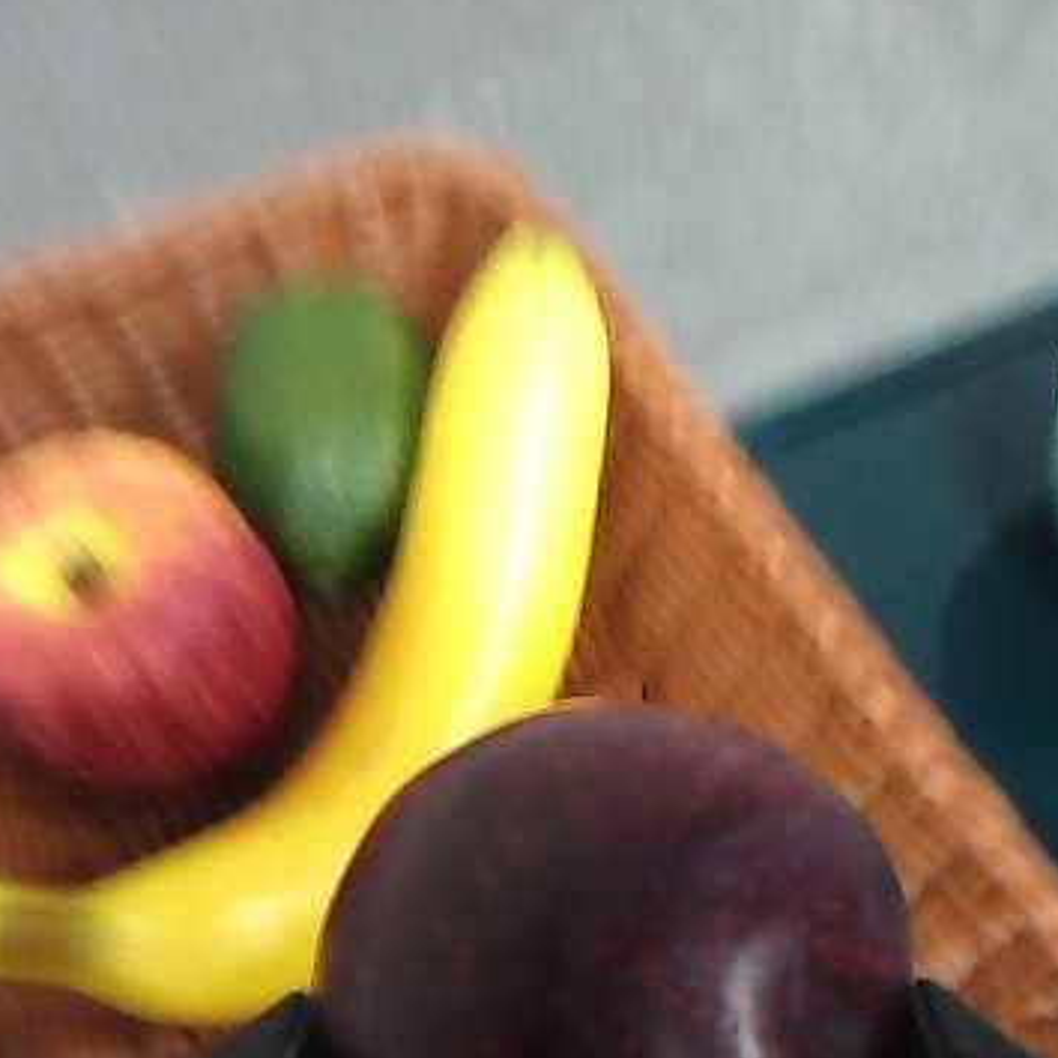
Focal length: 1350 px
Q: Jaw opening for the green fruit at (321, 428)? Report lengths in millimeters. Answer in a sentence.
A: I'd put it at 46 mm.
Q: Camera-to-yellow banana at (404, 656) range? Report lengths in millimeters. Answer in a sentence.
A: The yellow banana at (404, 656) sits about 283 mm away.
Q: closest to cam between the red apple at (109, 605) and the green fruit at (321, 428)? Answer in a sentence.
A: Pretty sure it's the red apple.
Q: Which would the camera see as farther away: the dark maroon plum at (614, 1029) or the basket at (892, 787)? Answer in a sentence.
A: The farther one is the basket.
